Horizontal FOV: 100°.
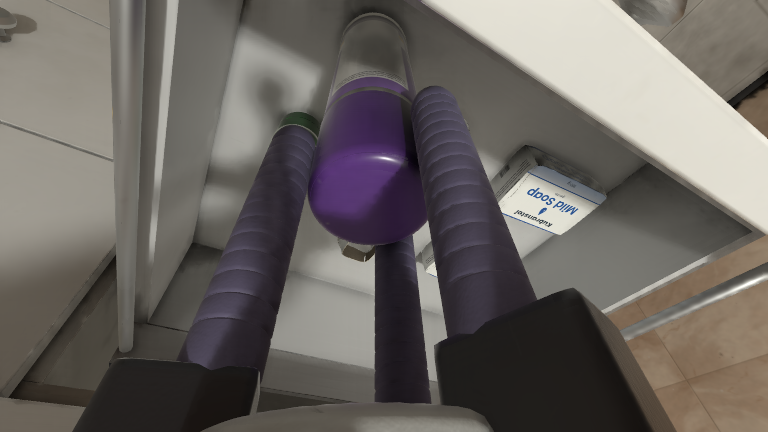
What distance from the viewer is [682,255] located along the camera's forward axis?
26.6cm

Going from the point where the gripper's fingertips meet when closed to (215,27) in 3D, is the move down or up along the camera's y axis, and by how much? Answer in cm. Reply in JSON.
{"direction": "up", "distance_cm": 8.1}

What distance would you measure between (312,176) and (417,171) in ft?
0.113

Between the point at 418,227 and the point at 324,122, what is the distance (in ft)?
0.182

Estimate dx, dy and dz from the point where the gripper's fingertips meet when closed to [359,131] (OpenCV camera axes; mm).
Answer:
(-4, 0, -32)

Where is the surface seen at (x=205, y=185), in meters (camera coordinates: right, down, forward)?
(-0.181, -0.031, 0.329)

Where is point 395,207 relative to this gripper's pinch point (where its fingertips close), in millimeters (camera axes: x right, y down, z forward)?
(8, 24, -25)

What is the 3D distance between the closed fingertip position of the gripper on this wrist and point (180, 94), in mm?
116

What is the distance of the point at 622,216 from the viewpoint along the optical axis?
1.052ft

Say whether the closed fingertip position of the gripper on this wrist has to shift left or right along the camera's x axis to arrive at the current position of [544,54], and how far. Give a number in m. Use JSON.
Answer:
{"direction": "right", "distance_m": 0.038}

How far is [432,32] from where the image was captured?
235 mm

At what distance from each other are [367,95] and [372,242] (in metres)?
0.057

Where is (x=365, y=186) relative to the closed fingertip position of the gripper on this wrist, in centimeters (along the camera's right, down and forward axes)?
(-0.2, 1.8, -3.2)

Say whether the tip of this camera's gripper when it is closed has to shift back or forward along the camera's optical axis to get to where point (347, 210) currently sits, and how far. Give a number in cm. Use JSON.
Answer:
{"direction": "back", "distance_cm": 2.4}

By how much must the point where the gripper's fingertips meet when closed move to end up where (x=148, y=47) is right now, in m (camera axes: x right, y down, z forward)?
(-0.100, -0.047, 0.005)

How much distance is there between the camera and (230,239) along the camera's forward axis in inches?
3.28

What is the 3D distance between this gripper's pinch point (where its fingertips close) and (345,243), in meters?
0.211

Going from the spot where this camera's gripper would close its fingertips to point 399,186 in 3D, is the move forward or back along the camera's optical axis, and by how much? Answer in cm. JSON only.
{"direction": "back", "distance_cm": 3.1}

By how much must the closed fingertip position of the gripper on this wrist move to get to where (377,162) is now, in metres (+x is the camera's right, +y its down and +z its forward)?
(0.002, 0.011, -0.038)

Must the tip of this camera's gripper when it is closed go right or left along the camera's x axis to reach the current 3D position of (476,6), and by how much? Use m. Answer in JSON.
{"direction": "right", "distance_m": 0.022}
